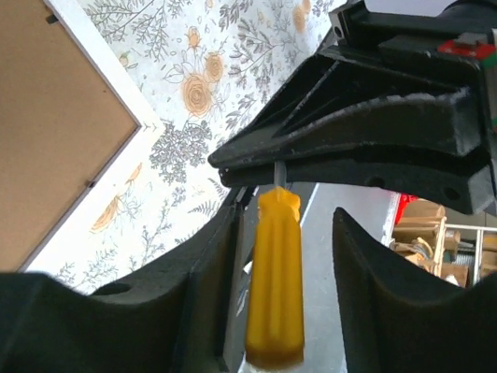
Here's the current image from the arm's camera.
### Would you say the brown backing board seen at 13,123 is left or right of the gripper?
Left.

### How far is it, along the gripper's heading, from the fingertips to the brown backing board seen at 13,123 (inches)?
Approximately 3.1 inches.

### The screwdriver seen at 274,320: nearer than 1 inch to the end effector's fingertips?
no

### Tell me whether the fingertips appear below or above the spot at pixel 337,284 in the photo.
Above.

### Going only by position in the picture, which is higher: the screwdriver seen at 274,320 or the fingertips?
The fingertips.

